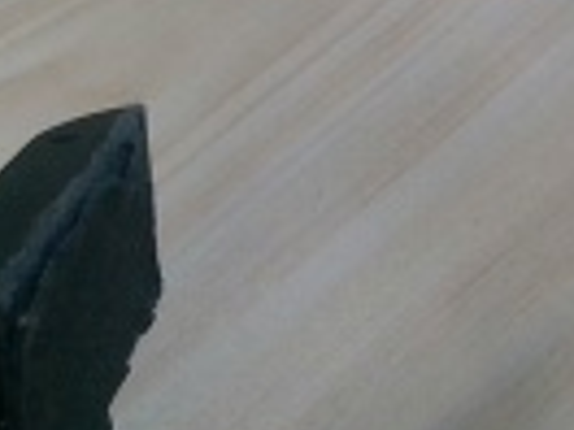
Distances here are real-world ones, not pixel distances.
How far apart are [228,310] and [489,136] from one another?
0.206 ft

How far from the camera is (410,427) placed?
0.162 meters

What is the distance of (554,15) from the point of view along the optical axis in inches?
8.05

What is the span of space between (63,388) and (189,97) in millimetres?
123

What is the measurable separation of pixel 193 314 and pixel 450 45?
0.262 ft

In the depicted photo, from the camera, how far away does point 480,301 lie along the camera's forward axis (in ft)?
0.566

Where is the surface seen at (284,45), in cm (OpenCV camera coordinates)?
(0.0, -3.7, 20.2)

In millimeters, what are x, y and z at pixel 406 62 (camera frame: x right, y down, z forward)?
(26, -33, 199)

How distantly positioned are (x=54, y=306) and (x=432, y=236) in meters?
0.113

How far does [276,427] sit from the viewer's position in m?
0.163

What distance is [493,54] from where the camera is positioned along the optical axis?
0.199 m

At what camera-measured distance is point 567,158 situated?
18.7 centimetres

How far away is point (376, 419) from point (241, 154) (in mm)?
58

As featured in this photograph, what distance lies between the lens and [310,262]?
0.177m

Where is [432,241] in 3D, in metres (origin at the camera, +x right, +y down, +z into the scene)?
(0.028, 0.005, 0.179)

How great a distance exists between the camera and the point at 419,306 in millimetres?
172

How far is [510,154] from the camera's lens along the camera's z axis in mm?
187
